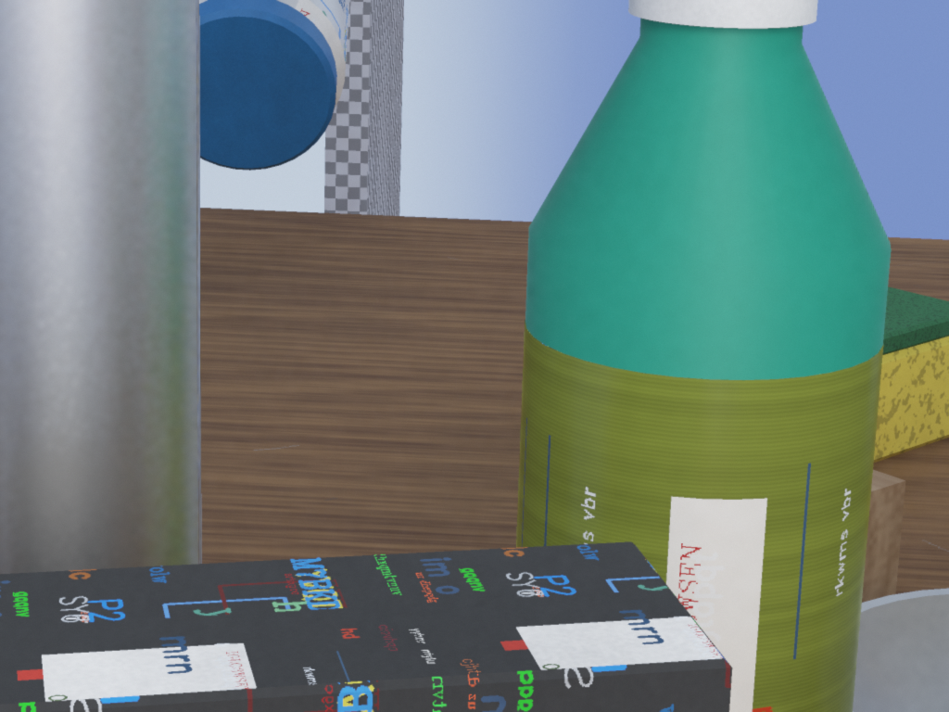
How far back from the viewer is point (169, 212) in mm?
315

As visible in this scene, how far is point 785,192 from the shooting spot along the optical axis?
34.2cm

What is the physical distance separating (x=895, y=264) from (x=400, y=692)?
0.626m

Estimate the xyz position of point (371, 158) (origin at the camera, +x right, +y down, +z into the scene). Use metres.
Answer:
(-0.083, -0.159, 1.786)

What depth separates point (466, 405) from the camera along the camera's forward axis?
64.7 cm

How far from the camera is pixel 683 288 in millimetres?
339

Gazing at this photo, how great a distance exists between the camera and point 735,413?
344 millimetres

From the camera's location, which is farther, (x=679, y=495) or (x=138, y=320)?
(x=679, y=495)

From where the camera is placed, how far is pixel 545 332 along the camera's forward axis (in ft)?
1.174

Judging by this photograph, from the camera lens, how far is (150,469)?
322 millimetres

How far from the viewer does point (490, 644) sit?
0.243 m

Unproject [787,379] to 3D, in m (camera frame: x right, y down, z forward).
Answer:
(0.048, 0.004, 0.344)

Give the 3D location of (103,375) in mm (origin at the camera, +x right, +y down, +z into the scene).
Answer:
(-52, 3, 313)

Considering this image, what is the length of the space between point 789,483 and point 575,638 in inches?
4.40

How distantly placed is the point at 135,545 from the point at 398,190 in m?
1.733

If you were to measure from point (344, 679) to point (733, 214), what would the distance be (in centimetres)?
13.2

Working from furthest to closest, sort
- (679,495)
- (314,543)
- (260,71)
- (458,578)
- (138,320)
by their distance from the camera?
(260,71) → (314,543) → (679,495) → (138,320) → (458,578)

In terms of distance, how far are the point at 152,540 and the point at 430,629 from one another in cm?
8.9

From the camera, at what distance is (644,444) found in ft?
1.140

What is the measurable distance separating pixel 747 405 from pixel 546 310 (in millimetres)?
37

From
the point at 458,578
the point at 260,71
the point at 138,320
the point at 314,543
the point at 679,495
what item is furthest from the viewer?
the point at 260,71

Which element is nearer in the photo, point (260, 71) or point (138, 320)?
point (138, 320)

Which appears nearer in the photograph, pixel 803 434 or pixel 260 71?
pixel 803 434
